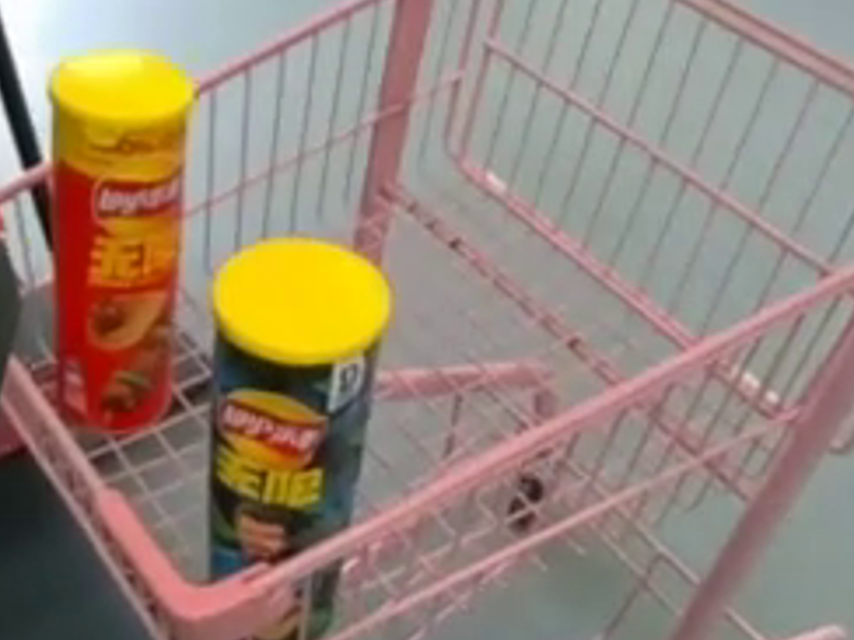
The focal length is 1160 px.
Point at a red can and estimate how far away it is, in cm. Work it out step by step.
Pixel: (117, 236)
Endpoints: (54, 243), (180, 243)
Size in pixels = 180 - 54 = 126 px
True size ≈ 6.2 cm
Distance = focal length × true size / size in pixels = 1160 × 6.2 / 126 = 57.1 cm
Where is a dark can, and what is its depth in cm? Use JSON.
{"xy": [292, 424], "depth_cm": 43.9}
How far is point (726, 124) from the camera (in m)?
1.645
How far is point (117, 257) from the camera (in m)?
0.574
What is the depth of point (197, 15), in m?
2.109
